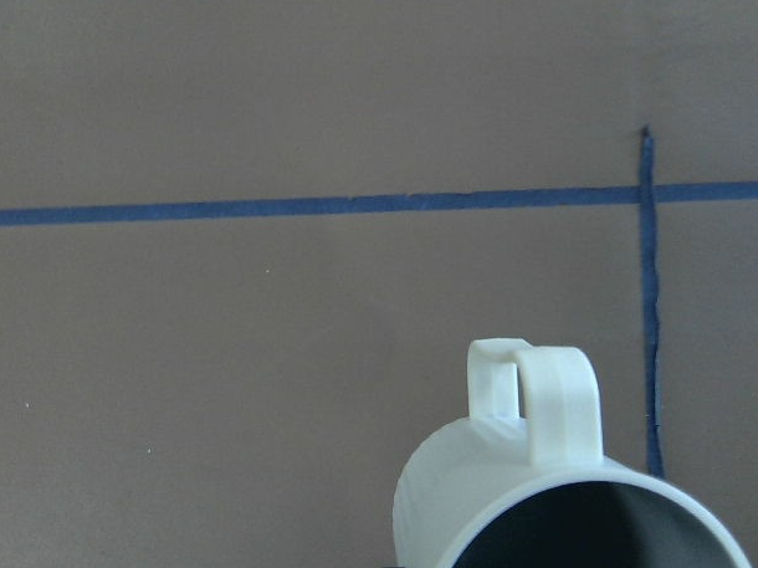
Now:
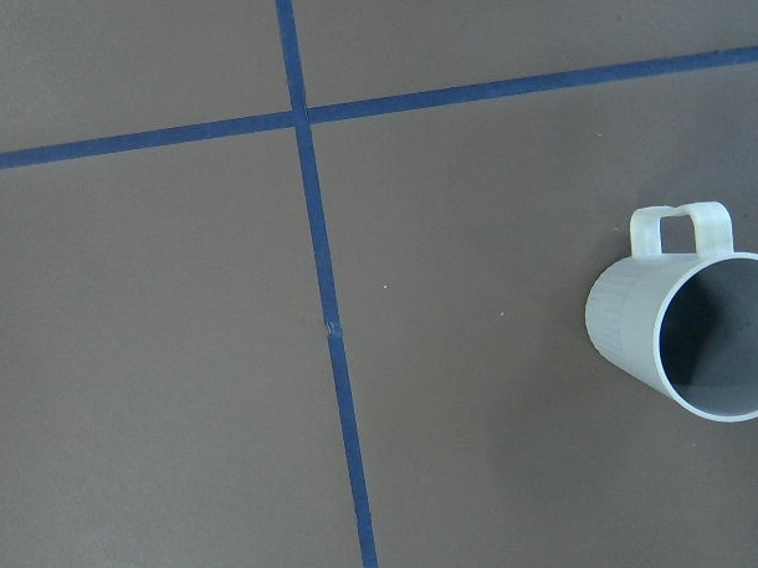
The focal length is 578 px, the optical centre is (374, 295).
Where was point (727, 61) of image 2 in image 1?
[414, 206]
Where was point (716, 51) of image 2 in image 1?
[402, 195]
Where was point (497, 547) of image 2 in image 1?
out of view
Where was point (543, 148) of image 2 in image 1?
[204, 280]
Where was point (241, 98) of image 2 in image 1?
out of view
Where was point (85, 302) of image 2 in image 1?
out of view
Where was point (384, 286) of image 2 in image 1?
[24, 408]
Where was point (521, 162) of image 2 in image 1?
[179, 292]
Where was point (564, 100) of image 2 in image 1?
[231, 230]
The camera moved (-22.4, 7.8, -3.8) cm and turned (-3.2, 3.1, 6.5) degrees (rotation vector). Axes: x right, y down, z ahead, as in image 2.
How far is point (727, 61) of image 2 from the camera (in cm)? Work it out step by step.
In image 1: (414, 206)
Lens distortion: small
Corrected for the turn = (414, 206) rotated by (3.2, -3.1, -6.5) degrees = (371, 171)
Disparity in x = 371 − 727 = -356 px
Pixels from centre = 371 − 374 = -3 px
Depth = (focal length × move right − pixels from centre × move ahead) / disparity = (578 × (-22.4) − (-3) × (-3.8)) / (-356) = (-12947.2 − 11.4) / (-356) = -12958.6 / (-356) = 36.4 cm
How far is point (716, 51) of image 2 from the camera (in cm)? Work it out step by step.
In image 1: (402, 195)
Lens distortion: small
Corrected for the turn = (402, 195) rotated by (3.2, -3.1, -6.5) degrees = (357, 161)
Disparity in x = 357 − 716 = -359 px
Pixels from centre = 357 − 374 = -17 px
Depth = (focal length × move right − pixels from centre × move ahead) / disparity = (578 × (-22.4) − (-17) × (-3.8)) / (-359) = (-12947.2 − 64.6) / (-359) = -13011.8 / (-359) = 36.2 cm
